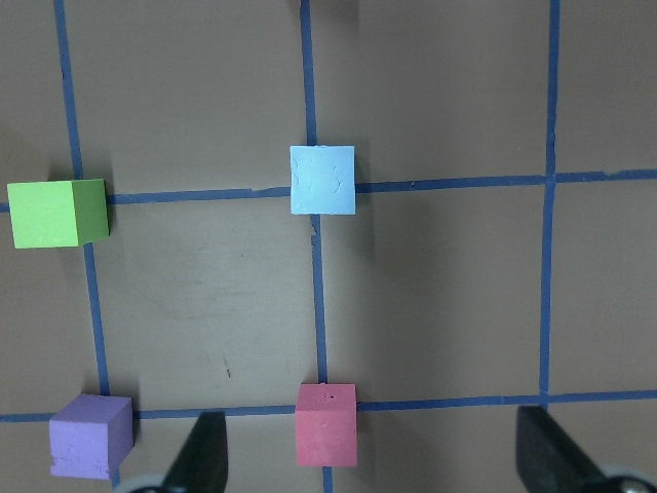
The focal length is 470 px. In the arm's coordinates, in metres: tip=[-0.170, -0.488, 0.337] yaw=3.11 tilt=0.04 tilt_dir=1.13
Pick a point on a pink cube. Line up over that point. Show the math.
Pink cube: pixel (326, 424)
Where the gripper would land: (348, 255)
Offset right in the image ≈ -0.023 m
Offset up in the image ≈ -0.165 m
Image right, in the arm's axes = (cos(yaw), sin(yaw)) = (cos(3.11), sin(3.11)) = (-1.000, 0.032)
Image up, in the arm's axes = (-sin(yaw), cos(yaw)) = (-0.032, -1.000)
Move = offset right · image right + offset up · image up = -0.023 · (-1.000, 0.032) + (-0.165) · (-0.032, -1.000) = (0.028, 0.164) m
Goal = tip + move = (-0.170, -0.488) + (0.028, 0.164) = (-0.142, -0.324) m
Distance to move = √(0.028² + 0.164²) = 0.166 m
Lined up before moving (within 0.02 m)? 0.166 ≥ 0.02, so no
